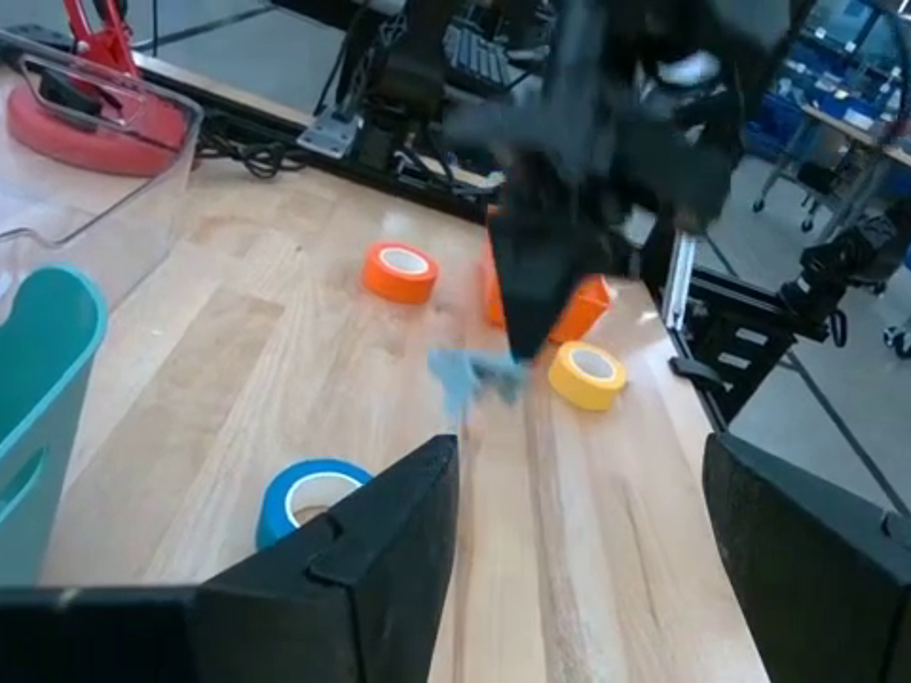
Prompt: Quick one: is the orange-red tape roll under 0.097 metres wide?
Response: yep

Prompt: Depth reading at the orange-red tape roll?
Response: It's 0.509 metres away.

